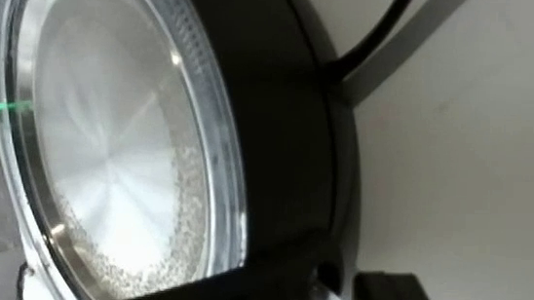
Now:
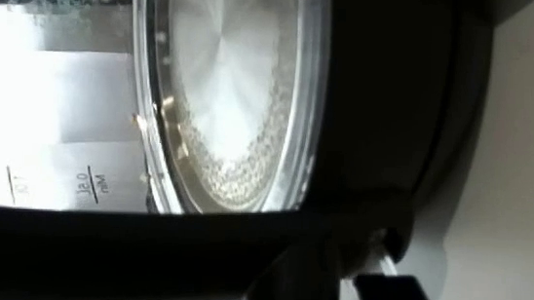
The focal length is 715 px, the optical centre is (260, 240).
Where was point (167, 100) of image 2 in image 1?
[56, 229]
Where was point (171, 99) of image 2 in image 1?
[60, 227]
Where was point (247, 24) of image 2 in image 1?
[133, 141]
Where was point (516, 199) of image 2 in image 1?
[409, 246]
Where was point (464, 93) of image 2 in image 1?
[345, 168]
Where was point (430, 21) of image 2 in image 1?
[309, 118]
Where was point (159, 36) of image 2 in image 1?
[30, 165]
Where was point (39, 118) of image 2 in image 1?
out of view
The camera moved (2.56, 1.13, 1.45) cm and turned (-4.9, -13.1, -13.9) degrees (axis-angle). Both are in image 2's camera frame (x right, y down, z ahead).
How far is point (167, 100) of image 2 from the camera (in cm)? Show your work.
In image 1: (56, 229)
Lens distortion: small
With the camera's turn undone = (56, 229) rotated by (4.9, 13.1, 13.9) degrees = (238, 141)
Parallax in x = 238 - 167 = 71 px
Pixels from centre = 238 - 260 = -22 px
Depth = (focal length * move right - pixels from centre * move ahead) / parallax = (715 * 2.56 - (-22) * 1.45) / 71 = (1830.4 - (-31.9)) / 71 = 1862.3 / 71 = 26.2 cm
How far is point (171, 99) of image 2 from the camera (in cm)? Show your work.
In image 1: (60, 227)
Lens distortion: small
With the camera's turn undone = (60, 227) rotated by (4.9, 13.1, 13.9) degrees = (242, 140)
Parallax in x = 242 - 171 = 71 px
Pixels from centre = 242 - 260 = -18 px
Depth = (focal length * move right - pixels from centre * move ahead) / parallax = (715 * 2.56 - (-18) * 1.45) / 71 = (1830.4 - (-26.1)) / 71 = 1856.5 / 71 = 26.1 cm
